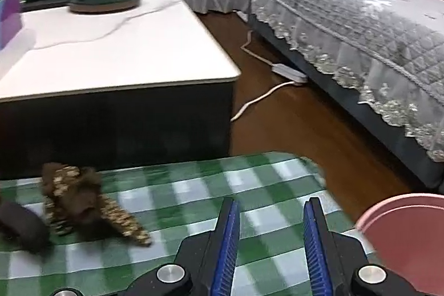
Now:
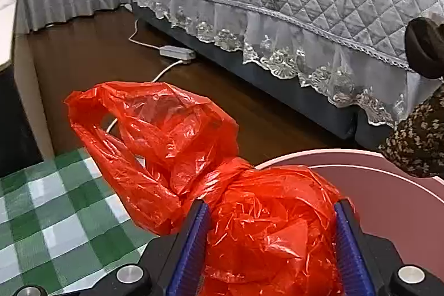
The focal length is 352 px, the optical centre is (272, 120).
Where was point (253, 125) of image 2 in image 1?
[351, 158]
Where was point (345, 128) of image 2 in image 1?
[433, 179]
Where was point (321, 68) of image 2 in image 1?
[428, 125]
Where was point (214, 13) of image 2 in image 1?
[338, 49]
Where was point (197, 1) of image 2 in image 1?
[323, 34]
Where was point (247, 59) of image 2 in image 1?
[363, 100]
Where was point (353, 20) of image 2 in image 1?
out of view
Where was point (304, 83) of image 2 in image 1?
[409, 134]
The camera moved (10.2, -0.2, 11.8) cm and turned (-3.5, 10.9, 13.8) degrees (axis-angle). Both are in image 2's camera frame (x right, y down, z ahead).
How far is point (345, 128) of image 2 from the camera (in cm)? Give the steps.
In image 1: (433, 179)
Lens distortion: too large to triangulate
Depth by eye ~ 73.6 cm
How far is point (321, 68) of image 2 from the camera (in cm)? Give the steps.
In image 1: (428, 125)
Lens distortion: too large to triangulate
Depth by eye ~ 69.1 cm
